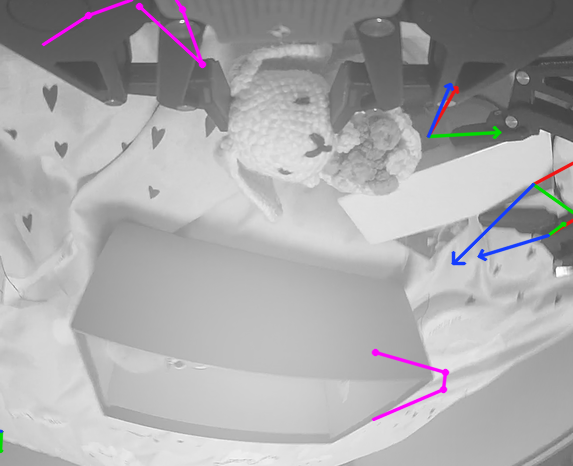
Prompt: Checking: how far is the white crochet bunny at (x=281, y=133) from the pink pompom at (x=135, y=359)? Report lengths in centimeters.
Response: 27.7 cm

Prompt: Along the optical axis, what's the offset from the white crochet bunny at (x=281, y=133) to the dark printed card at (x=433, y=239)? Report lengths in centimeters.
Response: 14.6 cm

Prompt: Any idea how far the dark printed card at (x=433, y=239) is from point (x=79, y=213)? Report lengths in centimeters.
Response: 29.8 cm

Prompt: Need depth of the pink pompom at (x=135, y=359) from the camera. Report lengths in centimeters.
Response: 28.7 cm

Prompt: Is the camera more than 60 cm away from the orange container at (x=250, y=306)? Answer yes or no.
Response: no

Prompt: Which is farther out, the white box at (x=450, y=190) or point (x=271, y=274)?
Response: point (x=271, y=274)

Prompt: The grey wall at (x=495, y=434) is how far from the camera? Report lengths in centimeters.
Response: 113.0 cm

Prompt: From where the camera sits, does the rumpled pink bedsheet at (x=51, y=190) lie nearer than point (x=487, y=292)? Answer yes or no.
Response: yes

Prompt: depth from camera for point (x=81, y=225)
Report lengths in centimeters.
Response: 23.4 cm

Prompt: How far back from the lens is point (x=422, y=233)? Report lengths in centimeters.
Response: 26.7 cm

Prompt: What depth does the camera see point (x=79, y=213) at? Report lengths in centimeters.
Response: 22.8 cm

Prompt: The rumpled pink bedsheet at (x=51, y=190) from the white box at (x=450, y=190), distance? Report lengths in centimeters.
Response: 28.8 cm

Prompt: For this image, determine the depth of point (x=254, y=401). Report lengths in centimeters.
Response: 39.5 cm

